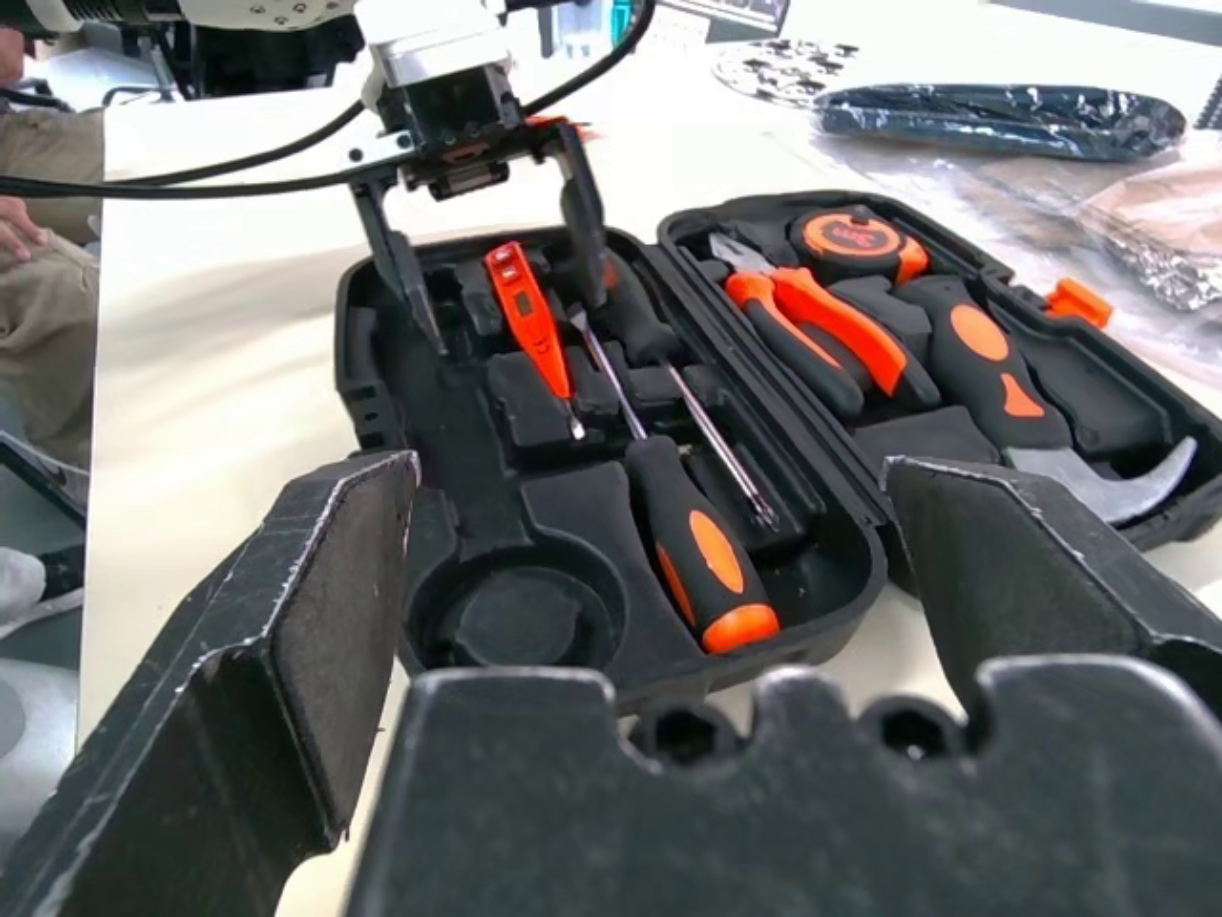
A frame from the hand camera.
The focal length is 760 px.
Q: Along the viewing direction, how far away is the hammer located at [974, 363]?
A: 28.9 cm
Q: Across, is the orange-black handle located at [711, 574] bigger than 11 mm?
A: yes
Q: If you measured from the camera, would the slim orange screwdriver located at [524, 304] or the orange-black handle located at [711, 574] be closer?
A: the orange-black handle
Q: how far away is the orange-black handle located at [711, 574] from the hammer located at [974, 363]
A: 15.0 cm
